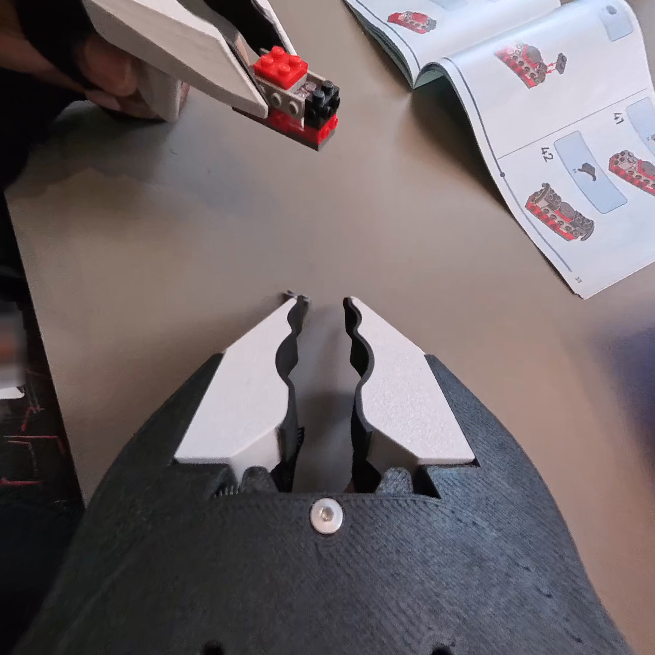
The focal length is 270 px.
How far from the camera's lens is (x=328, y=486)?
139 mm

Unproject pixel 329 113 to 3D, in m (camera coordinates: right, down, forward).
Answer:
(0.001, -0.091, 0.116)

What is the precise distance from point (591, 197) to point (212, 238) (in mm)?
239

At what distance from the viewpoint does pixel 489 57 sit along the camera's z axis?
0.17 meters

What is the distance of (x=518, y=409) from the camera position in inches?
5.68

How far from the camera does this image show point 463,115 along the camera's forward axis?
0.626 ft

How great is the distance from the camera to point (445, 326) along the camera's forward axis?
0.16 m

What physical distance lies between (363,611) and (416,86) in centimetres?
27.0

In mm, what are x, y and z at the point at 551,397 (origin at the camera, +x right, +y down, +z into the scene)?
(118, 37, 145)

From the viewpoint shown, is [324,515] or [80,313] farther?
[80,313]

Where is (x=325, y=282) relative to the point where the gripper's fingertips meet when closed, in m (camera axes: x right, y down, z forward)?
(0.000, -0.013, 0.013)

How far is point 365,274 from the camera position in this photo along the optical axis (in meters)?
0.17

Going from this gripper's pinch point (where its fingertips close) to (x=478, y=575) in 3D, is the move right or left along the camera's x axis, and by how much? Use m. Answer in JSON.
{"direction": "right", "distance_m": 0.026}

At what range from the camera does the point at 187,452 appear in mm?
64

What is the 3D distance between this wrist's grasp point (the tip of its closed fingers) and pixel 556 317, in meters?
0.13

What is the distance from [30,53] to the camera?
0.13 metres

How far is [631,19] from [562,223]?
0.451ft

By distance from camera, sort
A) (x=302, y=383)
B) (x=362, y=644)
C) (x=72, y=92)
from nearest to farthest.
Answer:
1. (x=362, y=644)
2. (x=302, y=383)
3. (x=72, y=92)

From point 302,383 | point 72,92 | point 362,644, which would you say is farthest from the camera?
point 72,92

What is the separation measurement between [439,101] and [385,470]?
0.791 ft

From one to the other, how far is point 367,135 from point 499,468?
20.9 cm

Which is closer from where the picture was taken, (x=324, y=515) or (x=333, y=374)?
(x=324, y=515)

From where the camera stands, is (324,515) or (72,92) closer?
(324,515)

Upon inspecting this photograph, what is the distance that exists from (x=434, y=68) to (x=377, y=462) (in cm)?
23.2

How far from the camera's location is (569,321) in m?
0.15

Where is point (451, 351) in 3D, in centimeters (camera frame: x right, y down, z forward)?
(6.9, 1.3, 15.3)

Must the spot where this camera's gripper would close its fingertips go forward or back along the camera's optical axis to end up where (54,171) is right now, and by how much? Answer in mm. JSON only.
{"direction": "forward", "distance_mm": 39}
